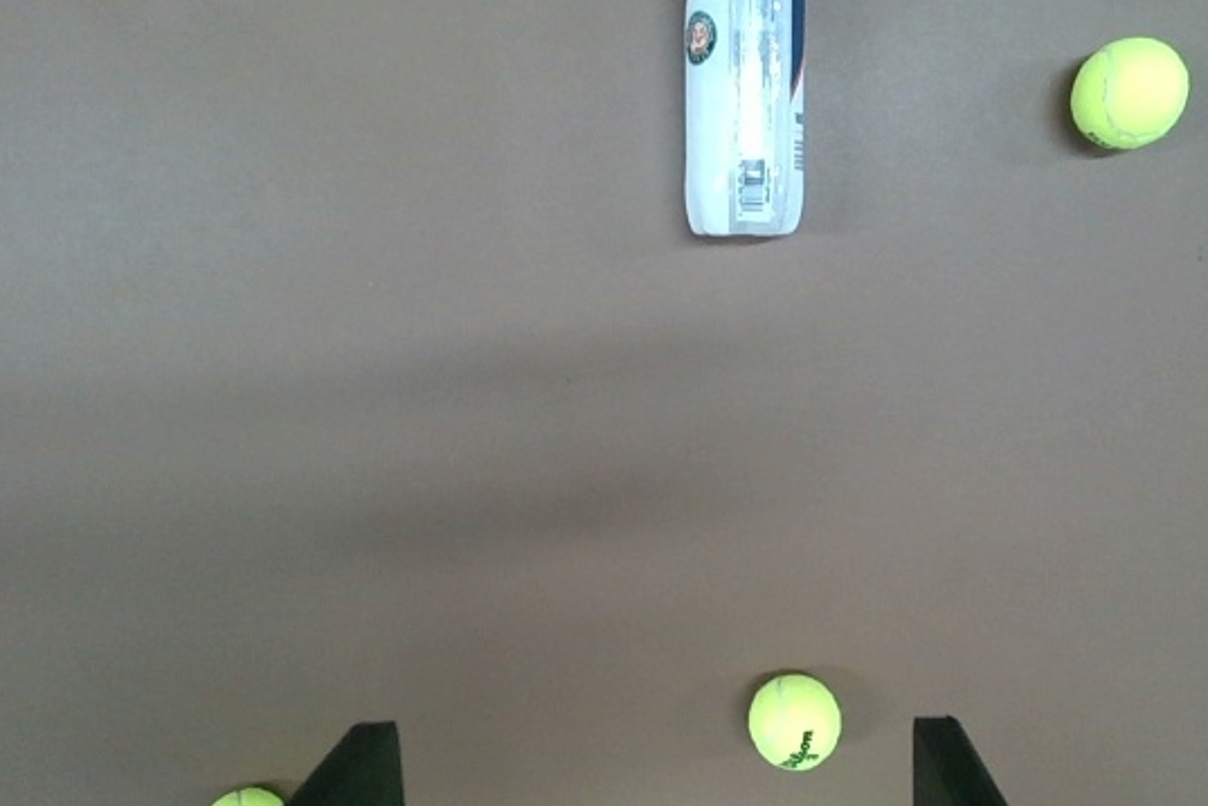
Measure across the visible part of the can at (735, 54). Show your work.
Actual size: about 7.1 cm
Edge pixels: (684, 54), (804, 54)
Size in pixels = 804 - 684 = 120 px
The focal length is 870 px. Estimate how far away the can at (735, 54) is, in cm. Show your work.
Distance from the camera = focal length * actual size / size in pixels = 870 * 7.1 / 120 = 51.5 cm
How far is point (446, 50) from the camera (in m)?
0.575
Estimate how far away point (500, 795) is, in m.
0.707
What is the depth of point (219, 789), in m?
0.710
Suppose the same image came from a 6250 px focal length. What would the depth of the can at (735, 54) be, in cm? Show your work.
Distance from the camera = focal length * actual size / size in pixels = 6250 * 7.1 / 120 = 369.8 cm
